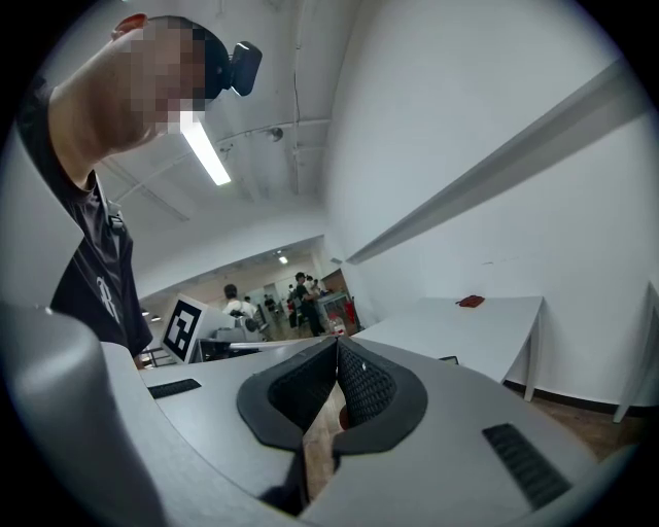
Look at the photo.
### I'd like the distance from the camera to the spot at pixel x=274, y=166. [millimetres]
Roughly 2000 mm

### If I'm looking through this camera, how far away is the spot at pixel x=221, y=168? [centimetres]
Roughly 129.3 cm

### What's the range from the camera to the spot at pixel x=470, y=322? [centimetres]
Roughly 58.0 cm

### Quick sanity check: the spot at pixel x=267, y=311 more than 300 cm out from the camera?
Yes

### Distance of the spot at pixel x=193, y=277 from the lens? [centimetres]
Roughly 197.0 cm

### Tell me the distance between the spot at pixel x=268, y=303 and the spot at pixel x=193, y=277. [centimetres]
Roughly 217.4 cm

